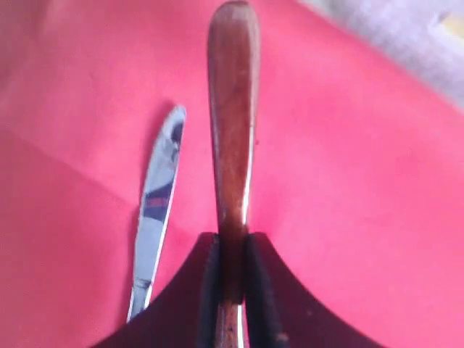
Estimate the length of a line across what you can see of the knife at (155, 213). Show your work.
Physical span ≈ 1.7 cm
Endpoints: (139, 211), (168, 216)
Span in pixels = √((168 − 139)² + (216 − 211)²) = 29 px
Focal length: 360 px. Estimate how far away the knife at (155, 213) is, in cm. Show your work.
Distance from the camera = focal length × physical span / span in pixels = 360 × 1.7 / 29 = 21.1 cm
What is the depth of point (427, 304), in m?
0.215
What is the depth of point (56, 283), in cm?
20.6
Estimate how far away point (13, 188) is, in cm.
20.1
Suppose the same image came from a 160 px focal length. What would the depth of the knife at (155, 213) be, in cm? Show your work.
Distance from the camera = focal length × physical span / span in pixels = 160 × 1.7 / 29 = 9.4 cm
